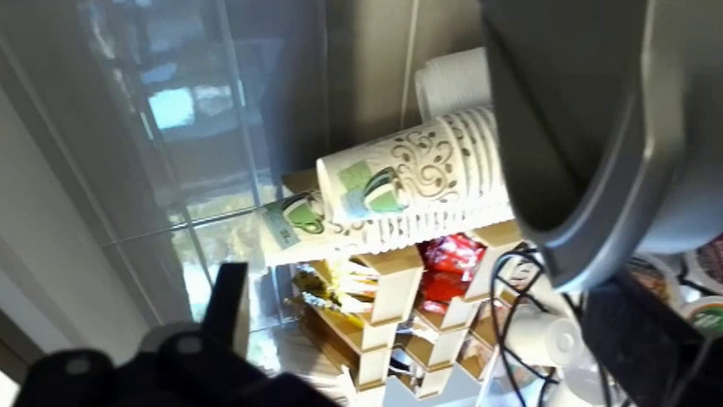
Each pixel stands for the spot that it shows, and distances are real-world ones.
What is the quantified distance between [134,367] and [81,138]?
655mm

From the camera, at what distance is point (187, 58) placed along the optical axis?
654 mm

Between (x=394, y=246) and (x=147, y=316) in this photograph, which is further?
(x=147, y=316)

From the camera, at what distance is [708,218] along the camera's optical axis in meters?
0.17

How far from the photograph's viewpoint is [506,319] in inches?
20.45

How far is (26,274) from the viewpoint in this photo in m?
0.47

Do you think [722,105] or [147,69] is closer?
[722,105]

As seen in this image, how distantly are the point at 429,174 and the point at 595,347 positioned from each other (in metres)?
0.39

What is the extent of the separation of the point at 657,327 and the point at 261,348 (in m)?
1.17

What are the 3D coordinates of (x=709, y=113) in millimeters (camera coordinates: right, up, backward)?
(81, 21, -156)

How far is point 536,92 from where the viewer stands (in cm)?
24.2

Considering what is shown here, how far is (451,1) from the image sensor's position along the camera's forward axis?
0.71 metres

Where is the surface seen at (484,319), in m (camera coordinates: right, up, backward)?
(0.198, -0.190, -1.037)

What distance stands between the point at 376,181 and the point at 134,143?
347 mm

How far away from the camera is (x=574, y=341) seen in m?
0.47

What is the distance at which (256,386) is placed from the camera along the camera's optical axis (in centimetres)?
9.4

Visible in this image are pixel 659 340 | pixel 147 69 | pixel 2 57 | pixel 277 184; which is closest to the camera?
pixel 659 340
